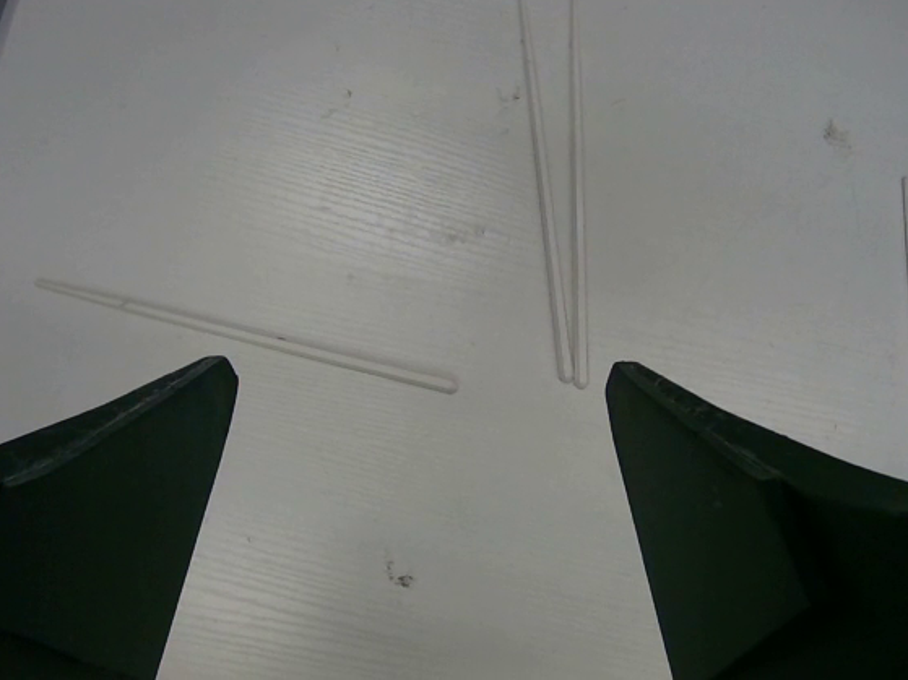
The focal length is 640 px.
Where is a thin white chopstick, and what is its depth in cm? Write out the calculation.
Position in the image: (195, 322)
Endpoints: (36, 282), (457, 386)
Apparent span = √((457 − 36)² + (386 − 282)²) = 434 px
Real span ≈ 23.1 cm
Distance from the camera = focal length × real span ÷ apparent span = 640 × 23.1 ÷ 434 = 34.1 cm
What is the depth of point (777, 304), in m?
0.358
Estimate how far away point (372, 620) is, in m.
0.327
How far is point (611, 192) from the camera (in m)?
0.359
